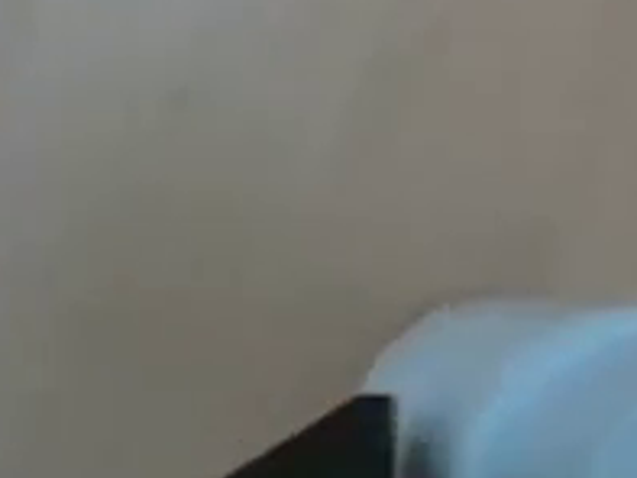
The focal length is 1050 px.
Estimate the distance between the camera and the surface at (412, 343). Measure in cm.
13.6

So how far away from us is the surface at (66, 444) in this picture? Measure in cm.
13.6

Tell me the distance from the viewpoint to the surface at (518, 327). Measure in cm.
11.2

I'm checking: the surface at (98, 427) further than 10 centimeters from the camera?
yes

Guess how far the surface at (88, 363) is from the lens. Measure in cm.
13.7

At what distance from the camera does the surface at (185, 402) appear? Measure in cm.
13.9

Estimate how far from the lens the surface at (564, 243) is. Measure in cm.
15.0

